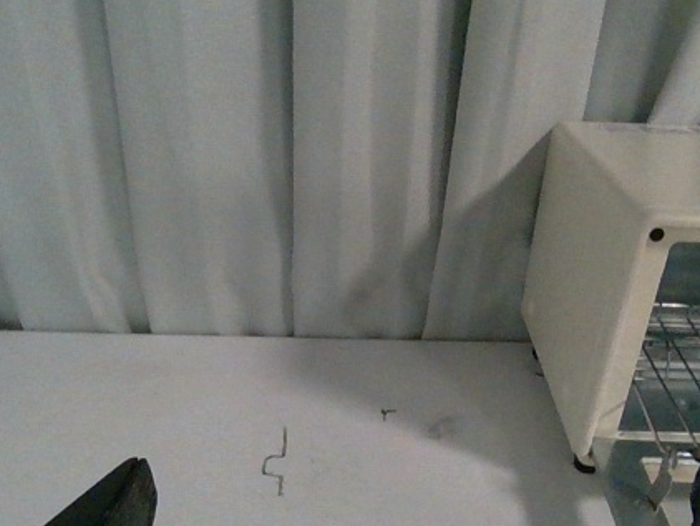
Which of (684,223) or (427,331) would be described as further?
(427,331)

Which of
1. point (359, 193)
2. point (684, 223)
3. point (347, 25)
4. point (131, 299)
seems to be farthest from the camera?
point (131, 299)

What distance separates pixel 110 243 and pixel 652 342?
45.5 cm

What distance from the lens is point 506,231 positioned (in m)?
0.545

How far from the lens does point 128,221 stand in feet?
1.814

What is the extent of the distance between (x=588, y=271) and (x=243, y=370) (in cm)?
29.4

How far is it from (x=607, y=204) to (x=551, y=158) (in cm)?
12.1

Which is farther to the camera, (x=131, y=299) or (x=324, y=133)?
(x=131, y=299)

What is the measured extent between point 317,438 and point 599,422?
200mm

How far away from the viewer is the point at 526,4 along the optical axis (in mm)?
458

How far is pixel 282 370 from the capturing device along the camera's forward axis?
56.5 cm

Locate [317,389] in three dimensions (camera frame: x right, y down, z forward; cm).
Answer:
(-2.7, 10.5, 54.2)

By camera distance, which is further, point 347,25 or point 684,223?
point 347,25

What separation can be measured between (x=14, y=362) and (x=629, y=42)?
0.557 meters

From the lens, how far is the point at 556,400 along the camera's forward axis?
0.471m

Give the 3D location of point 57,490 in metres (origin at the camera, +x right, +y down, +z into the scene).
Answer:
(-0.199, 0.154, 0.436)

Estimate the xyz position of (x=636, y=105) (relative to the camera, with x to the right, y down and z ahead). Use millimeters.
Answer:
(220, -120, 519)

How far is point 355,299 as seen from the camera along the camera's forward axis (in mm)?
580

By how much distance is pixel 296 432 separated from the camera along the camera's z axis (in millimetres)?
494

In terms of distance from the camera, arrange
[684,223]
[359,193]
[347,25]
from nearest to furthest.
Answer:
[684,223] → [347,25] → [359,193]

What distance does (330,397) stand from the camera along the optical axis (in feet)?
1.748

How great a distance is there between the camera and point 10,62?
478 millimetres

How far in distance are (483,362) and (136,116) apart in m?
0.347
